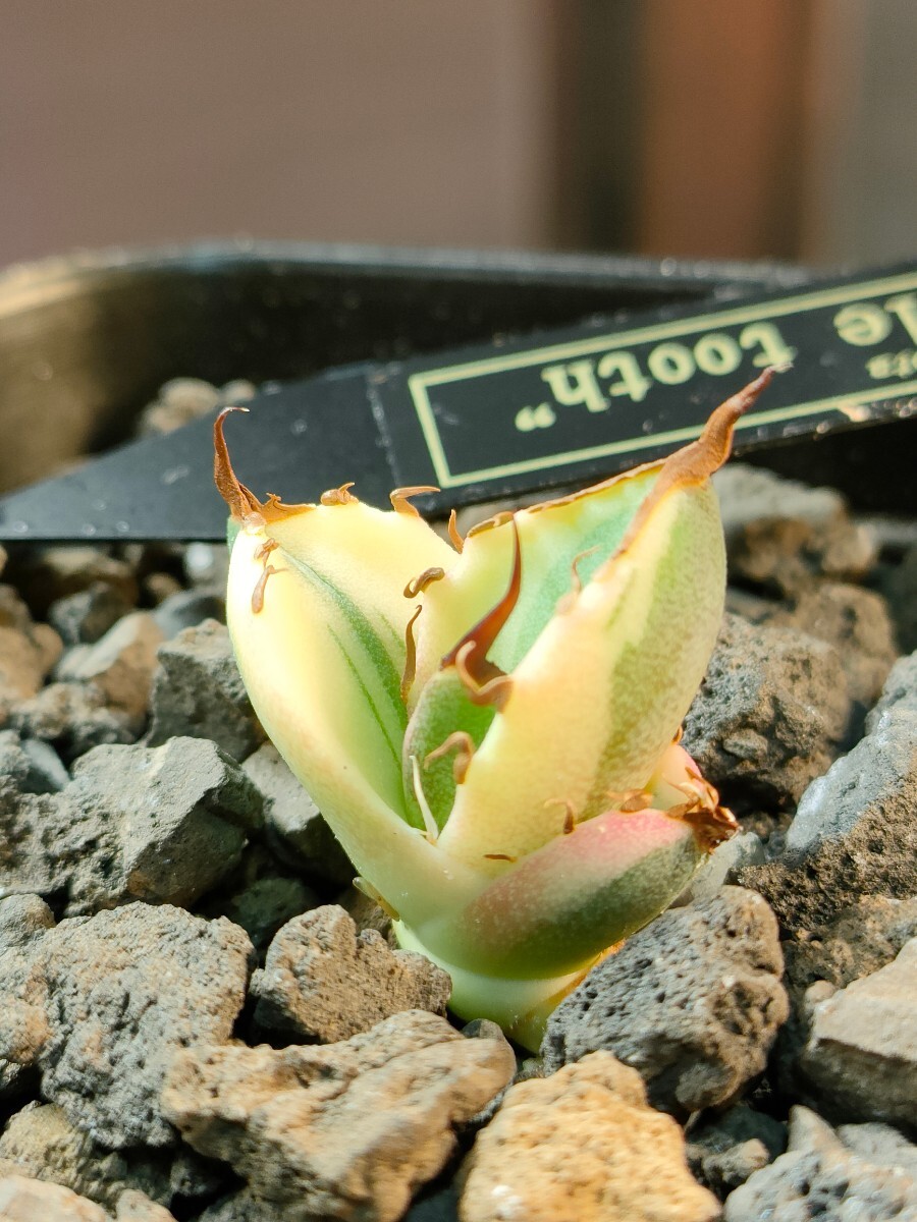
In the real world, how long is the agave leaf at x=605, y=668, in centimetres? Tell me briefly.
The longest measurement of the agave leaf at x=605, y=668 is around 2.4cm.
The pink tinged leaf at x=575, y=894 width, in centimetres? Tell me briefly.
To grasp the pink tinged leaf at x=575, y=894, the gripper must open about 0.6cm.
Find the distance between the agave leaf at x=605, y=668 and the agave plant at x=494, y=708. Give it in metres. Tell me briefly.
The agave leaf at x=605, y=668 and the agave plant at x=494, y=708 are 0.007m apart.
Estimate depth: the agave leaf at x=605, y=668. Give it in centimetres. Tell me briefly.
From the lens, the agave leaf at x=605, y=668 is about 8.4cm away.
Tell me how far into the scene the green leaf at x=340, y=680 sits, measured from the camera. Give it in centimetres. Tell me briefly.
The green leaf at x=340, y=680 appears at a camera distance of 9.3cm.
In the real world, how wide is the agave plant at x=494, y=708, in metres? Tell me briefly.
The span of the agave plant at x=494, y=708 from edge to edge is 0.023m.
